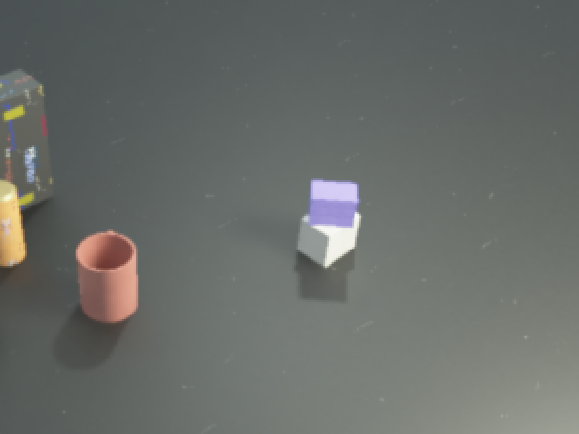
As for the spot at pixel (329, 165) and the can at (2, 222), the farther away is the spot at pixel (329, 165).
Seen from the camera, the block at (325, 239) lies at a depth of 140cm.
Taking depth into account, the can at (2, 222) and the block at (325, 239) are 49cm apart.
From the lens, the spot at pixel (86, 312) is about 130cm away.
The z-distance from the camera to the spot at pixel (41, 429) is 114cm.
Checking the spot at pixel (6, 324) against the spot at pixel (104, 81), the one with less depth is the spot at pixel (6, 324).
